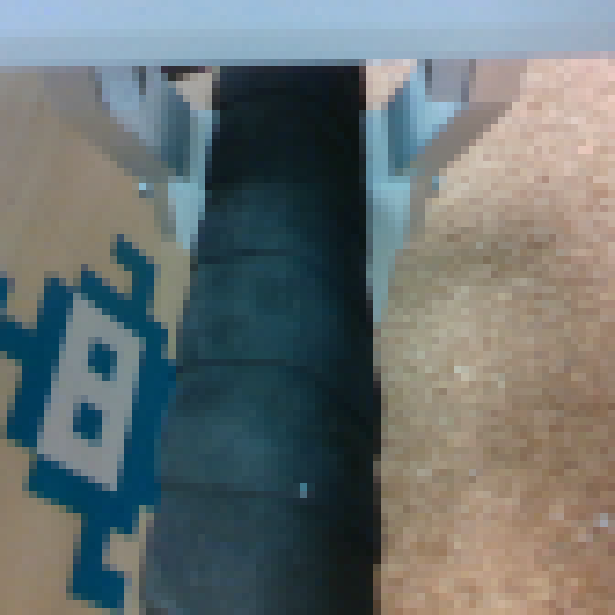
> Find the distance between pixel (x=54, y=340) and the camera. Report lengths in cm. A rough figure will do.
Approximately 20 centimeters
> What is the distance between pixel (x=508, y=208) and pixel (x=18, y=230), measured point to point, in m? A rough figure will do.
Approximately 0.18 meters
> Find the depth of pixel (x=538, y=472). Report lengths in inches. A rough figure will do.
Approximately 10 inches
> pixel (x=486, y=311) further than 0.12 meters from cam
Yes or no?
Yes
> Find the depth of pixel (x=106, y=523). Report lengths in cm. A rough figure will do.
Approximately 20 centimeters
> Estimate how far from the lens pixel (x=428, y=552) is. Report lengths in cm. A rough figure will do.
Approximately 24 centimeters
